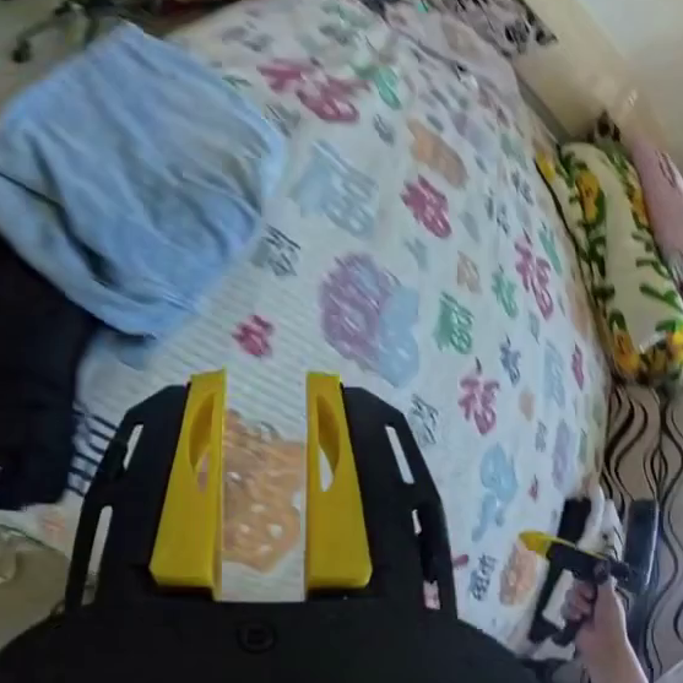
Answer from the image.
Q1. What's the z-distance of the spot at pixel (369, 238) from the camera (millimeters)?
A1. 500

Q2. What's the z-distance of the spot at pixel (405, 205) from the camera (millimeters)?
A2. 566

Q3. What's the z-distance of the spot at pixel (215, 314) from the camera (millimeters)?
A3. 354

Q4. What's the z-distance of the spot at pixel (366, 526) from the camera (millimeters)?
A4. 70

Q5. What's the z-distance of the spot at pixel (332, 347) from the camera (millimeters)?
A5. 423

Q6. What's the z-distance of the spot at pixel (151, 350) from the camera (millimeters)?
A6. 309

